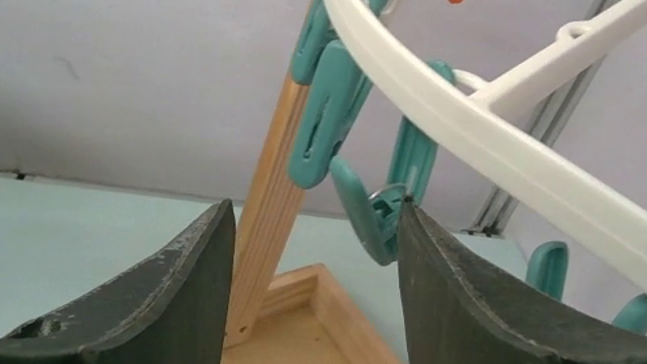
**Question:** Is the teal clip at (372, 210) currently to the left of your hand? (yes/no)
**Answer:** No

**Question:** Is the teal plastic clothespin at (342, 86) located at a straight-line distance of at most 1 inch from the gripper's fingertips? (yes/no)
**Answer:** No

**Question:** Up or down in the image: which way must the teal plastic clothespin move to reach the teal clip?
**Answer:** down

